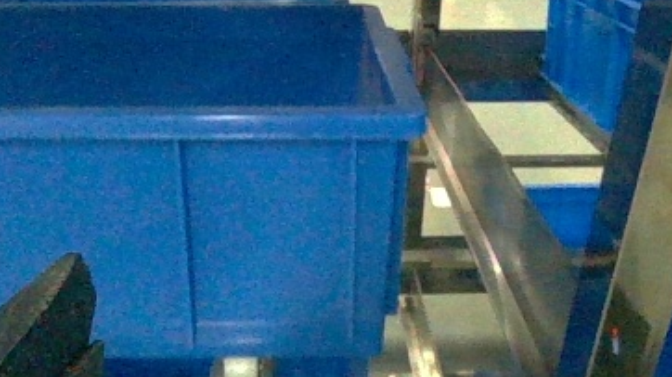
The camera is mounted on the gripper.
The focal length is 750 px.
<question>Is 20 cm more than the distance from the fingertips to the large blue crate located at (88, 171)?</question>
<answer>No</answer>
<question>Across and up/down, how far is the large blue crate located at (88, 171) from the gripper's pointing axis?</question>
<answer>Left: 14.9 cm, down: 17.1 cm</answer>
